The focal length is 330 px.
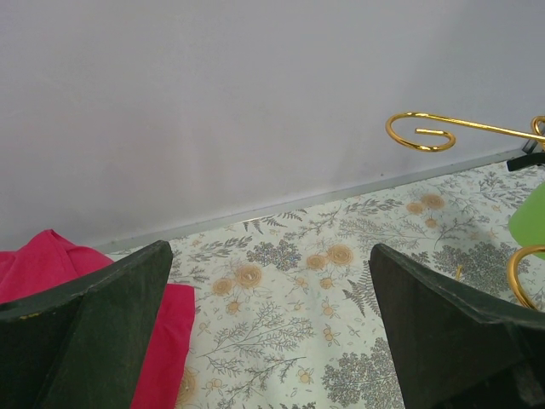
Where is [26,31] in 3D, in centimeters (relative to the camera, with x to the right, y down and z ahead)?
(-24.9, -17.9, 32.9)

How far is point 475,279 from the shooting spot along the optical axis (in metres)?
0.48

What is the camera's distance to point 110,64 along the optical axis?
1.220ft

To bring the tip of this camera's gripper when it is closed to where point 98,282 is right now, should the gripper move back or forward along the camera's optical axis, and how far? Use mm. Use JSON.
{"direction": "back", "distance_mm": 54}

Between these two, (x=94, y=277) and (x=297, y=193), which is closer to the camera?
(x=94, y=277)

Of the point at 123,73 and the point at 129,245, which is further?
the point at 129,245

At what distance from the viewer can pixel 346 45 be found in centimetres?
43.7

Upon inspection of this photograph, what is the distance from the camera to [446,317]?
84mm

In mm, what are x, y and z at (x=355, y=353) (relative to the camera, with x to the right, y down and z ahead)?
(103, 182, 418)

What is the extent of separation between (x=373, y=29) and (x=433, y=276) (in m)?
0.43

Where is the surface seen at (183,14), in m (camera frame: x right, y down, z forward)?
(-0.100, -0.213, 0.359)

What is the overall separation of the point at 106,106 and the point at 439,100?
51.2cm

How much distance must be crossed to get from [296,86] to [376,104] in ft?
0.48

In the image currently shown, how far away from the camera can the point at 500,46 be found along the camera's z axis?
0.51m

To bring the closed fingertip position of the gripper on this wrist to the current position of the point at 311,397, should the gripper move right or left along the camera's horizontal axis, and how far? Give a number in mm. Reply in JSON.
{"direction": "right", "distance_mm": 47}

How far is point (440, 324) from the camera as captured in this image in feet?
0.29

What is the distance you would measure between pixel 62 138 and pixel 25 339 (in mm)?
430

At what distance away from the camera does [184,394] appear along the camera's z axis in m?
0.39

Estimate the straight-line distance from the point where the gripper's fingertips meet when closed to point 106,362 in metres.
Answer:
0.07

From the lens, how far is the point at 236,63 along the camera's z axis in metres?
0.41

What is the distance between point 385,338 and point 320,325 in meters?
0.09

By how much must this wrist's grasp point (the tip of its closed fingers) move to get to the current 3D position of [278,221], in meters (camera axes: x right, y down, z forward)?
(0.011, 0.002, 0.427)

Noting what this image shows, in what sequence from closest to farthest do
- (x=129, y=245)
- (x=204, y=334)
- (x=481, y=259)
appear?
(x=204, y=334) < (x=481, y=259) < (x=129, y=245)

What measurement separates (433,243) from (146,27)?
0.50m

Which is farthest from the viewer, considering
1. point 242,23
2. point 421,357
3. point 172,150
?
point 172,150

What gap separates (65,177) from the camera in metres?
0.46

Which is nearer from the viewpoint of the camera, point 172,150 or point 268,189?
point 172,150
